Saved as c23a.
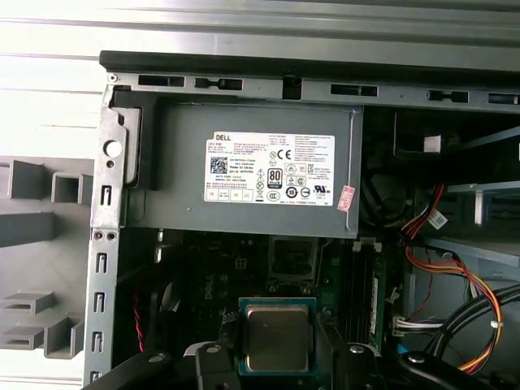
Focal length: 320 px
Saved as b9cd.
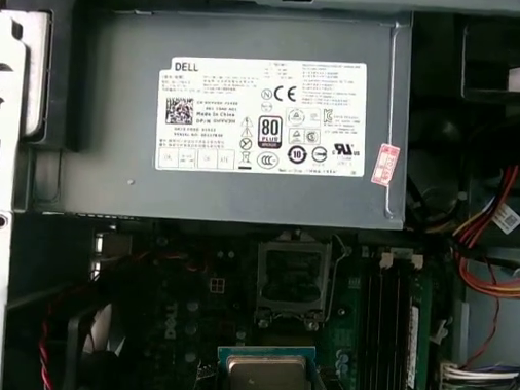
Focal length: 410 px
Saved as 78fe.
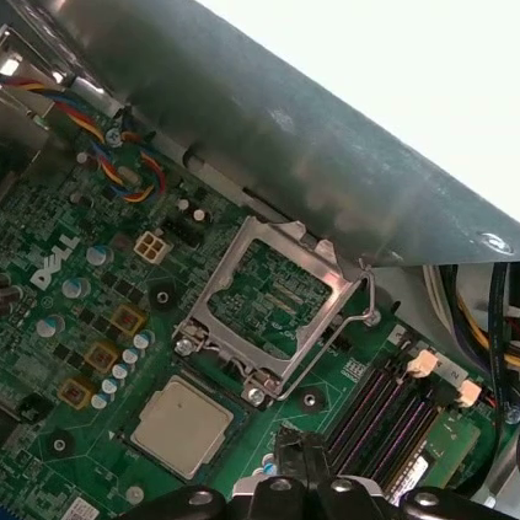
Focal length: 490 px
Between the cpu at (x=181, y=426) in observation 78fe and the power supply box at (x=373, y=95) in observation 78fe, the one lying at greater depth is the cpu.
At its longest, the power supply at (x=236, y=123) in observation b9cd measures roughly 122mm.
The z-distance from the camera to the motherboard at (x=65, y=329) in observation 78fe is 206mm.
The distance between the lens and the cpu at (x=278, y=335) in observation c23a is 152mm.
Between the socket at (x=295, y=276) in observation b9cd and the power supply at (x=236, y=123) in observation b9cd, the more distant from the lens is the socket.
